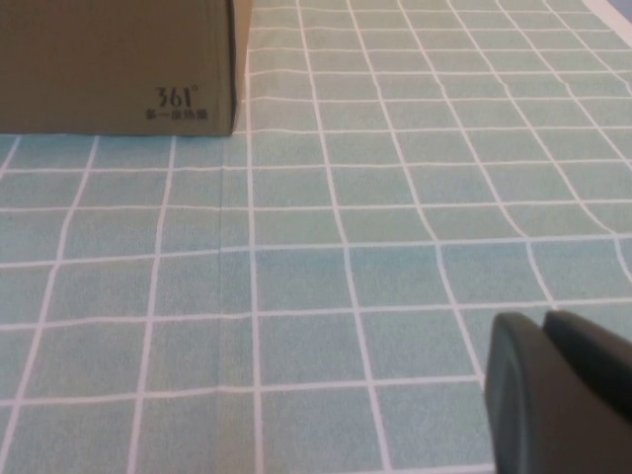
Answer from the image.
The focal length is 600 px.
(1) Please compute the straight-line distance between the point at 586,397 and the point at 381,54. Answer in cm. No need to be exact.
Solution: 45 cm
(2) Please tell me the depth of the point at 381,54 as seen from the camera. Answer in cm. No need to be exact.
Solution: 49 cm
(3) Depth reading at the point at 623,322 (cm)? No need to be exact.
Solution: 29 cm
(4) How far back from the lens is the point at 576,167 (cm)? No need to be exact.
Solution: 39 cm
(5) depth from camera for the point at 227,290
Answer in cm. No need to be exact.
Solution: 30 cm
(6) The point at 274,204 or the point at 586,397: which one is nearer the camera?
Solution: the point at 586,397
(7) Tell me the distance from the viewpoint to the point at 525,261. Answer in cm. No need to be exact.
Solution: 32 cm
